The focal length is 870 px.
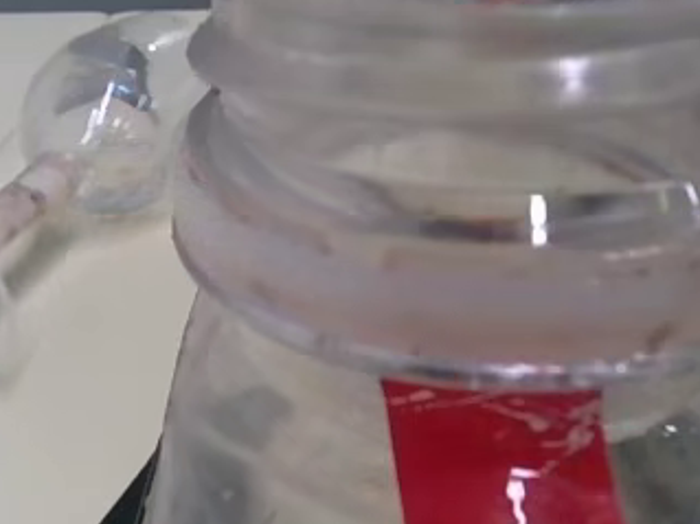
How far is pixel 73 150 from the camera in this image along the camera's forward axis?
352mm

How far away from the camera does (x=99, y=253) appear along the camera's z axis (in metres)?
0.328

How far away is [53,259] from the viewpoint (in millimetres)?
325

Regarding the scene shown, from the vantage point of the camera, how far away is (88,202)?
1.147 ft

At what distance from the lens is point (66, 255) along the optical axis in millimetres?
328
